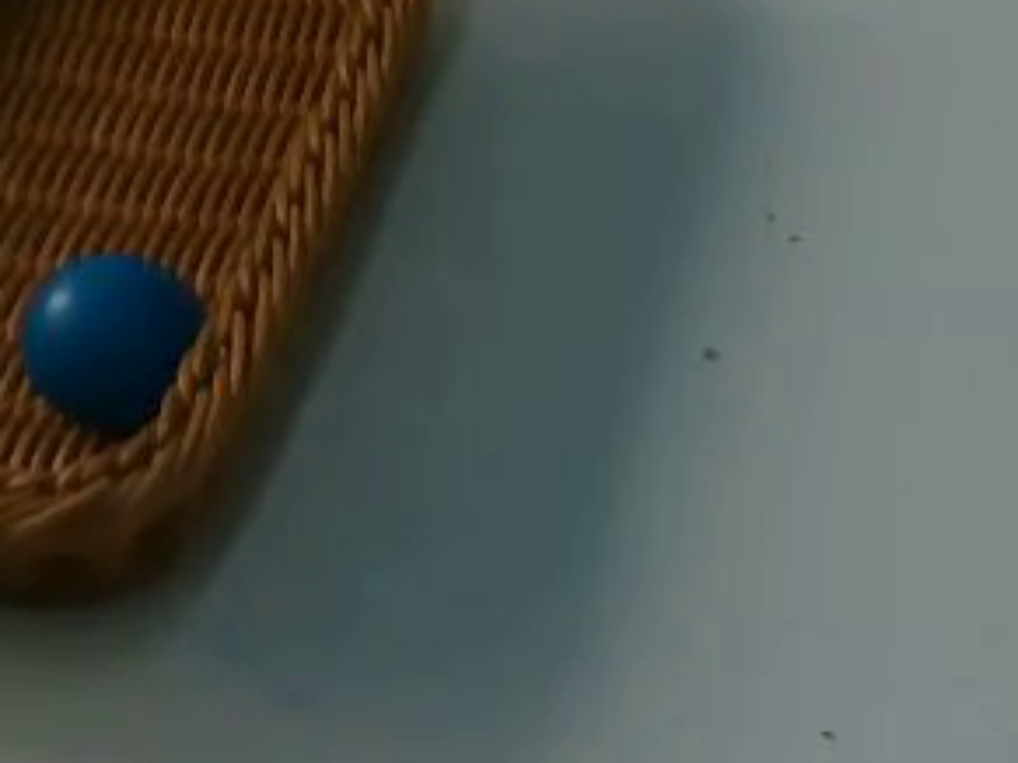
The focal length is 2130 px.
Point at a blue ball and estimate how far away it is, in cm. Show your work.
Location: (113, 327)
Opposite edges: (63, 413), (143, 261)
Size in the image = √((143 − 63)² + (413 − 261)²) = 172 px
Real size ≈ 4.0 cm
Depth = focal length × real size ÷ size in the image = 2130 × 4.0 ÷ 172 = 49.5 cm
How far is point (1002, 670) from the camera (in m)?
0.455
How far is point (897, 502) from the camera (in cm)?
49.1
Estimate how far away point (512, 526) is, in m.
0.489
